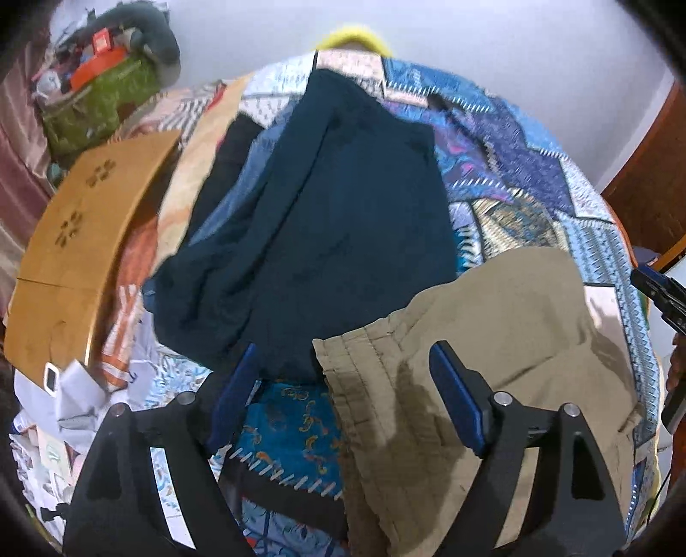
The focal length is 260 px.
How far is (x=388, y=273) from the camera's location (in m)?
0.219

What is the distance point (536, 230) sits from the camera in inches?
9.40

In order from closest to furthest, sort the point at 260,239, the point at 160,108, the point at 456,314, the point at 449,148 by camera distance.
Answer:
the point at 456,314 → the point at 260,239 → the point at 449,148 → the point at 160,108

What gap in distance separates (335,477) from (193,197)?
1.039 feet

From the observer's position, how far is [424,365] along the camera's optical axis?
5.72 inches

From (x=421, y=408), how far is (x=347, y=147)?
23.7cm

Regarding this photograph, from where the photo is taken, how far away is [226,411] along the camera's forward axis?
6.9cm

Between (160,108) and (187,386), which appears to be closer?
(187,386)

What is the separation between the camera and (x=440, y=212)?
24.7 cm

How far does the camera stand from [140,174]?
1.057 feet

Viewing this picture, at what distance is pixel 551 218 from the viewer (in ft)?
1.045

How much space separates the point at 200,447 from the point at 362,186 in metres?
0.239

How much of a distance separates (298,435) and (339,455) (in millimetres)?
42

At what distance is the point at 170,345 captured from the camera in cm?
16.5

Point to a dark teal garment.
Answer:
(326,223)

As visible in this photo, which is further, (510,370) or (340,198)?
(340,198)

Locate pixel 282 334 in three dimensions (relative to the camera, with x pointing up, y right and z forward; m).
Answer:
(-0.044, -0.047, 0.192)

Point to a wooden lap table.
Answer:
[82, 240]

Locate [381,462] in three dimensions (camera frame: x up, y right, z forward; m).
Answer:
(-0.098, 0.020, 0.113)
